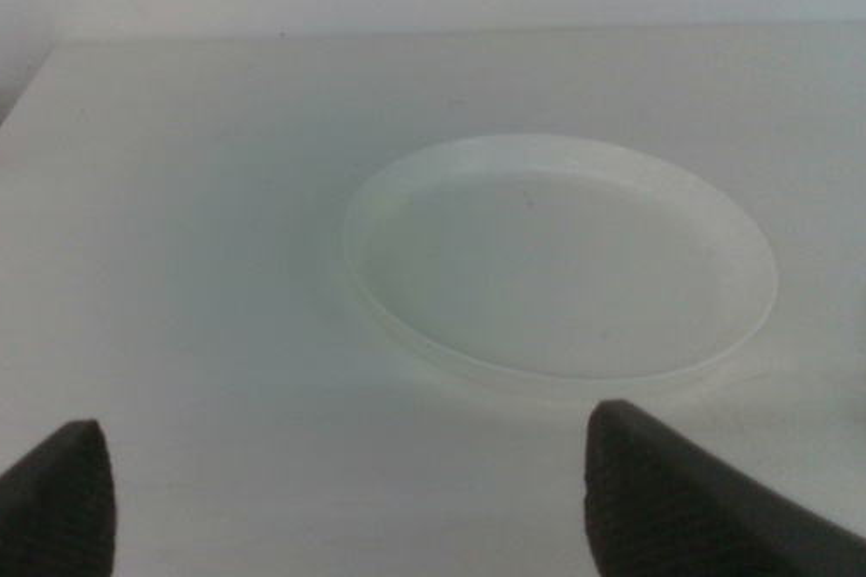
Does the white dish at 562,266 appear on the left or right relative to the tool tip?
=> right
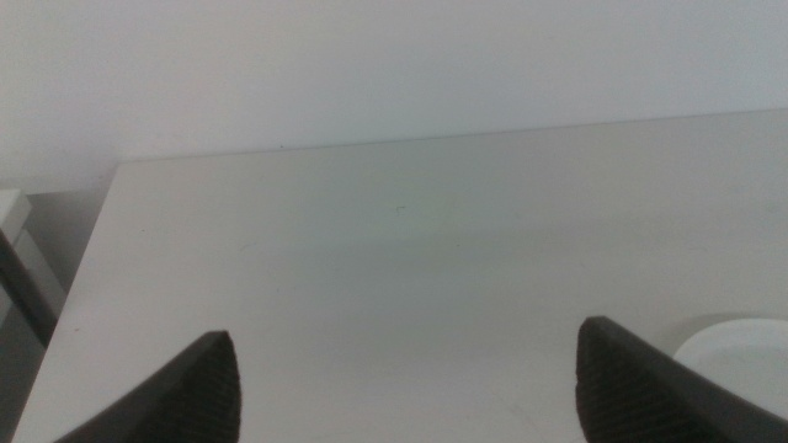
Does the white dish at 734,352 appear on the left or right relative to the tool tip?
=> right
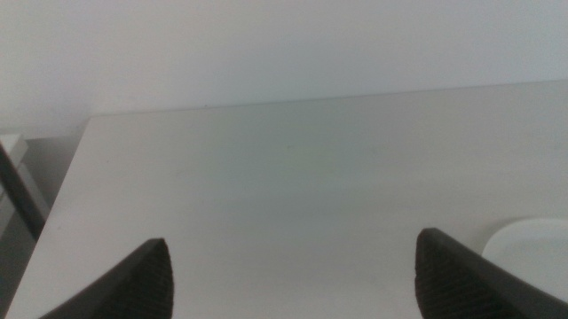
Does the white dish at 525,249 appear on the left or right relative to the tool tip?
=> right
